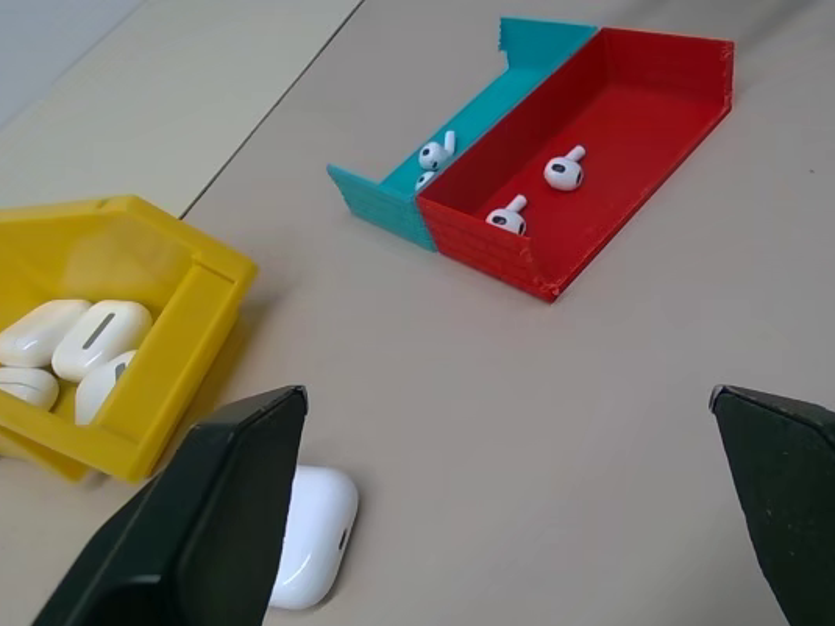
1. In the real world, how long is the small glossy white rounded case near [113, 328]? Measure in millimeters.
50 mm
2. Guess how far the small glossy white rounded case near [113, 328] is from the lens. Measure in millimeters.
294 mm
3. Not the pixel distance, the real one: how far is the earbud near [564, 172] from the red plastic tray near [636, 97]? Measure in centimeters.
7.6 cm
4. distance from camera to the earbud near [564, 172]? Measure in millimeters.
272 mm
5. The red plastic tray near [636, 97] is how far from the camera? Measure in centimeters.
30.7 cm
